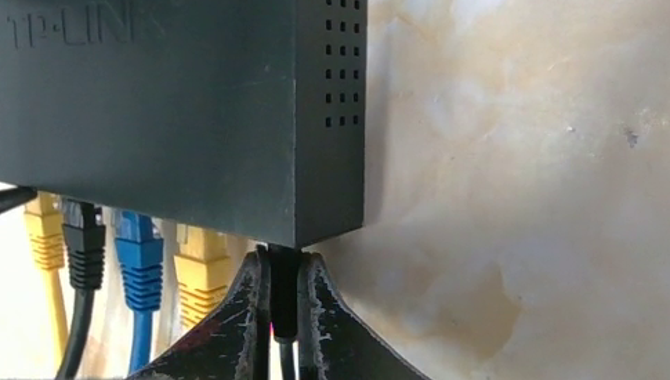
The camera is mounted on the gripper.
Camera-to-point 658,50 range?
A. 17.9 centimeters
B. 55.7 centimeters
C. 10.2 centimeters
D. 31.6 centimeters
C
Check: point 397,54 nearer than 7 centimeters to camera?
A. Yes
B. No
B
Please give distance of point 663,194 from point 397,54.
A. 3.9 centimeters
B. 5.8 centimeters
B
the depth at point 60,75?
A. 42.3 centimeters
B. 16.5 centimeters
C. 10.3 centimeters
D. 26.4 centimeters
B
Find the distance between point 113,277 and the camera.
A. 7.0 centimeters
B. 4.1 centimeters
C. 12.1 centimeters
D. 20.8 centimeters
D
